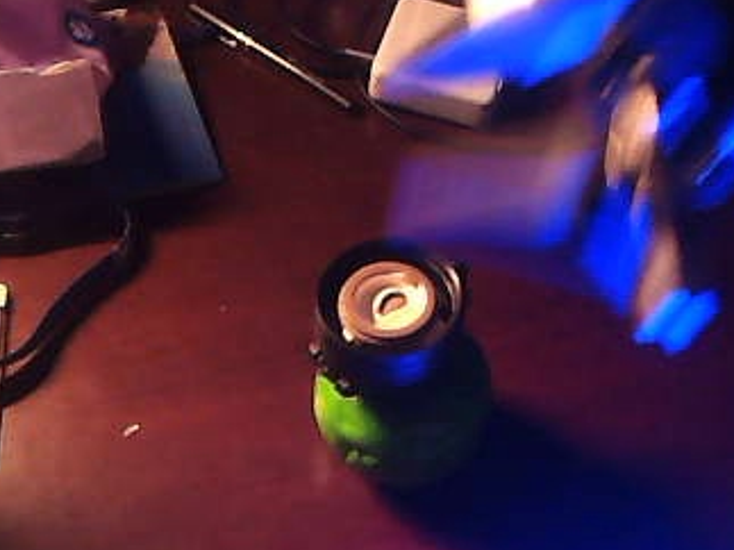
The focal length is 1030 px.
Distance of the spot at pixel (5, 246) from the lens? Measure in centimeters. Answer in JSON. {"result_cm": 56.3}
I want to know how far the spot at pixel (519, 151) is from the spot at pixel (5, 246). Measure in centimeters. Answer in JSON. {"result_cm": 30.1}
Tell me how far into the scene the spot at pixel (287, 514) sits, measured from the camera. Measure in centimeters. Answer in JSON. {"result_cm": 48.2}
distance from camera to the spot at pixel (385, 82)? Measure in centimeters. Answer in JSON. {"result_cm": 63.1}
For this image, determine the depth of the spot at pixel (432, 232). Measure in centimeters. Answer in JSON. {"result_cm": 58.9}
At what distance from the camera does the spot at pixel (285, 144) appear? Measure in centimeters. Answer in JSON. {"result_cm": 62.5}
